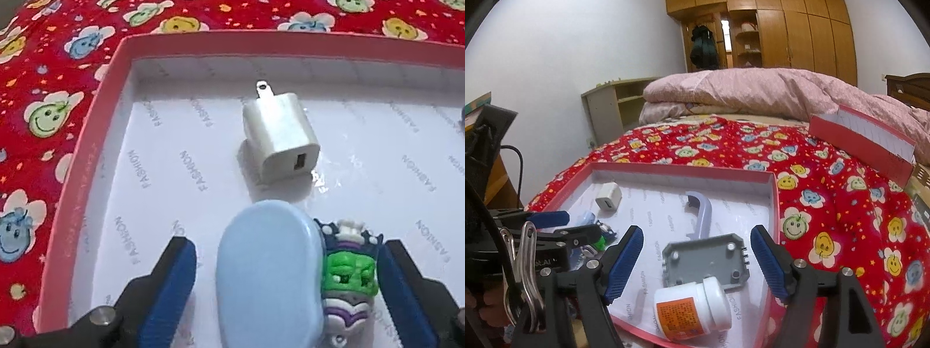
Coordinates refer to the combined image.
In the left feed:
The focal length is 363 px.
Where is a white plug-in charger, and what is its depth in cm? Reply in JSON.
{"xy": [278, 141], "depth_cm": 14.5}
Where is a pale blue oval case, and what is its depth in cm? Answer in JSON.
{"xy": [267, 309], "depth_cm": 11.5}
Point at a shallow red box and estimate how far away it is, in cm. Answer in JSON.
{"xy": [81, 174], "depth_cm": 13.1}
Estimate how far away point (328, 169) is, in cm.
16.7
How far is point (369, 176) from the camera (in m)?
0.166
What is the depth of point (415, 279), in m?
0.092
